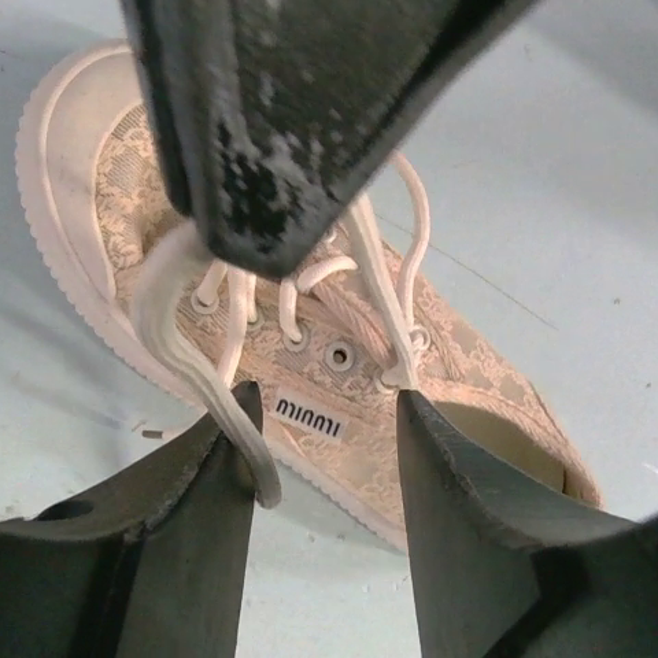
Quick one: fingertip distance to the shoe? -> approximately 38 millimeters
